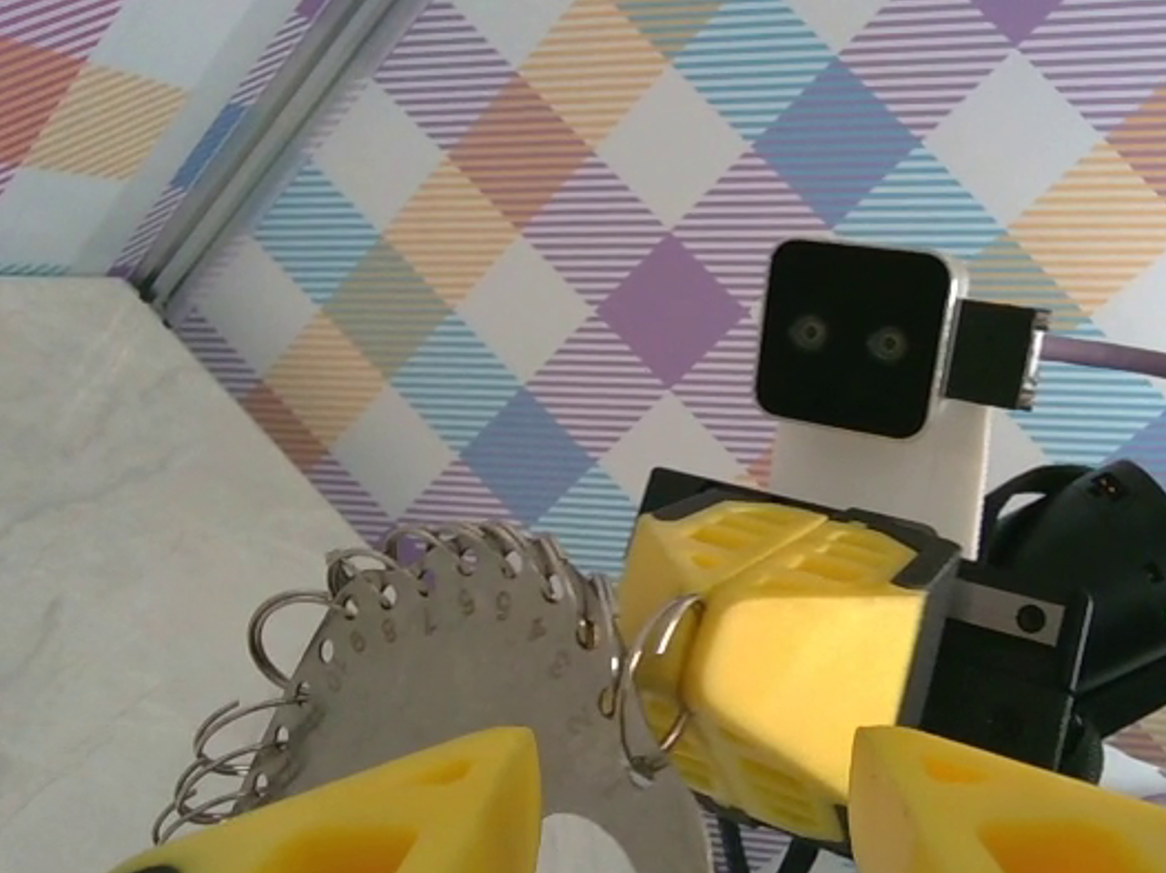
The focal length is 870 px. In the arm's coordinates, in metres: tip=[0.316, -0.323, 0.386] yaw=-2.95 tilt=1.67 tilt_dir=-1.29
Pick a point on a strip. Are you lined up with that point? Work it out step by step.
Strip: at (466, 661)
Where the gripper would land if it went straight down: below the picture
Error right in the picture ≈ -0.019 m
Error up in the picture ≈ 0.034 m
Picture right, in the arm's axes = (cos(yaw), sin(yaw)) = (cos(-2.95), sin(-2.95)) = (-0.982, -0.190)
Picture up, in the arm's axes = (-sin(yaw), cos(yaw)) = (0.190, -0.982)
Move = error right * picture right + error up * picture up = -0.019 * (-0.982, -0.190) + 0.034 * (0.190, -0.982) = (0.025, -0.030) m
Target = tip + move = (0.316, -0.323) + (0.025, -0.030) = (0.341, -0.353) m
Distance to move = sqrt(0.025^2 + (-0.030)^2) = 0.039 m
Lined up (within 0.02 m)? 0.039 >= 0.02, so no
